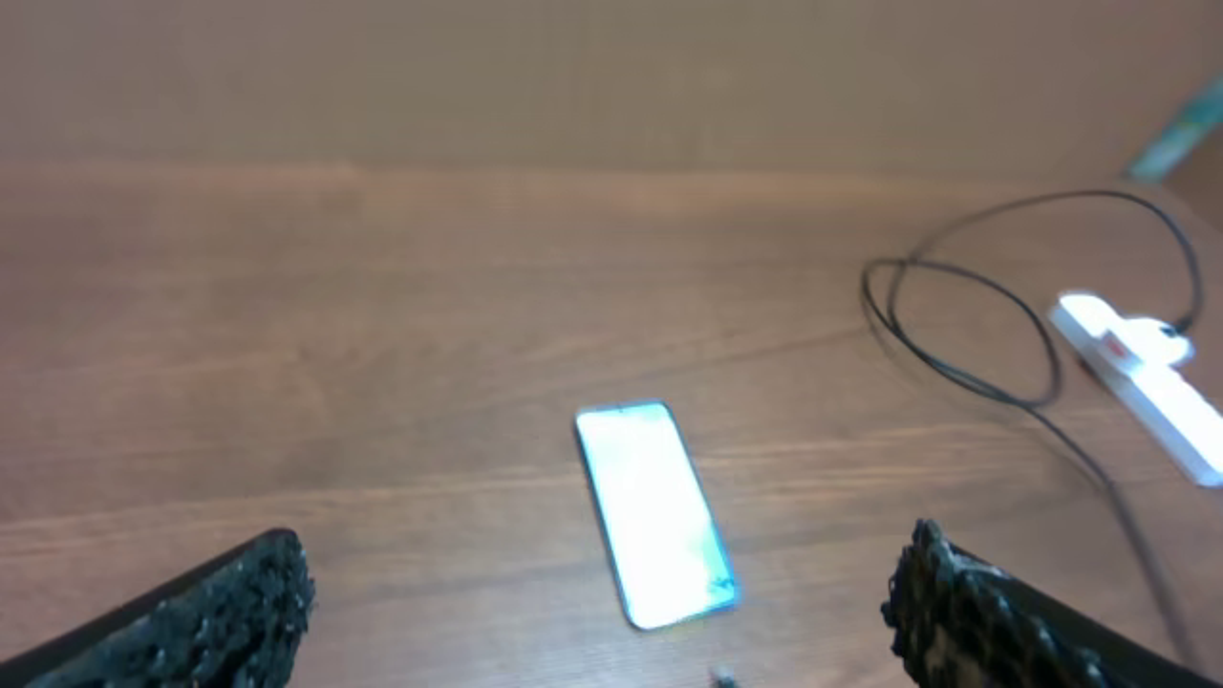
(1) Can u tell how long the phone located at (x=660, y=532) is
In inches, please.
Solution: 6 in
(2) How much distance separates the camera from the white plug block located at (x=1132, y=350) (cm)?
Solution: 56 cm
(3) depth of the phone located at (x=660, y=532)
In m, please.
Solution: 0.42 m
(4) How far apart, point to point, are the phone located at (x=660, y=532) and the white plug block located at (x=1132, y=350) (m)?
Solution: 0.48 m
